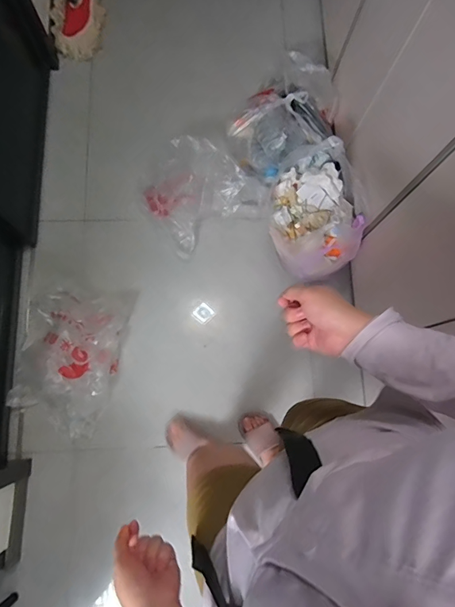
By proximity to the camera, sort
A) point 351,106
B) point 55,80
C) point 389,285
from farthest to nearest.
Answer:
point 55,80 > point 351,106 > point 389,285

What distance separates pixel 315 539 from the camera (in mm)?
259

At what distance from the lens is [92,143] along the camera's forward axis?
1461 millimetres

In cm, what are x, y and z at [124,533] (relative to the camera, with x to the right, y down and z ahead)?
(-13.6, 30.3, 51.8)

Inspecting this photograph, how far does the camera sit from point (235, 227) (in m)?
1.428

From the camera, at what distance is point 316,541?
25.6cm

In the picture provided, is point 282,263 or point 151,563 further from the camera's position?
point 282,263

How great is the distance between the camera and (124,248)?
141.4cm

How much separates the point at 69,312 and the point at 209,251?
20.53 inches

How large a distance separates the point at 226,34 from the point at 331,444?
6.246 ft

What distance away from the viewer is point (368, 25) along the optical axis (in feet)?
3.688

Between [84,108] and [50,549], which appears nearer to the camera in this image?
[50,549]

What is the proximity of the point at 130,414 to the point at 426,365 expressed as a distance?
1.072 meters

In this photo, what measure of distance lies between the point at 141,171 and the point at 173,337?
2.045 ft

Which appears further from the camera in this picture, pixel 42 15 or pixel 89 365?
pixel 42 15

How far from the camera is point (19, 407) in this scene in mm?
1266

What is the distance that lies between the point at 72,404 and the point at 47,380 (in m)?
0.123

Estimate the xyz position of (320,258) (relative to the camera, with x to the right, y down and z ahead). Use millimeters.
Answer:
(294, -141, 1237)

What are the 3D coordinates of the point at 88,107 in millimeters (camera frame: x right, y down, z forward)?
(-546, -772, 1537)

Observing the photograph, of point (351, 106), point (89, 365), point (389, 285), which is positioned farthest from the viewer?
point (351, 106)

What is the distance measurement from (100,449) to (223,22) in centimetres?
184.2

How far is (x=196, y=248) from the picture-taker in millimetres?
1425

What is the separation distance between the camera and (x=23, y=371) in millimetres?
1202
